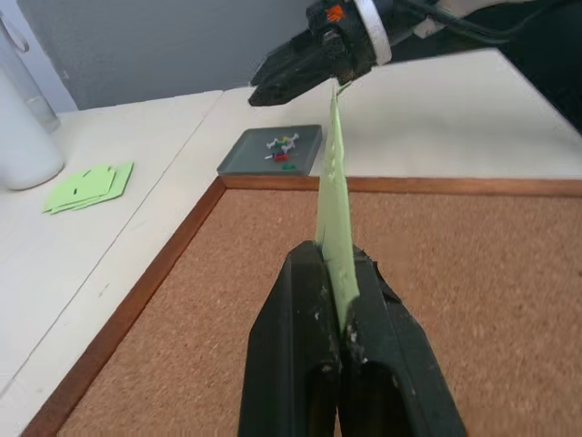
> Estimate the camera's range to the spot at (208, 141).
~45.7 cm
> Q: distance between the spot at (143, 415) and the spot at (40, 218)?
~31.1 cm
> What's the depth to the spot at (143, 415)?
~17.5 cm
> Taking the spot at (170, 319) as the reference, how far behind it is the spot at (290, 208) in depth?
~6.4 cm
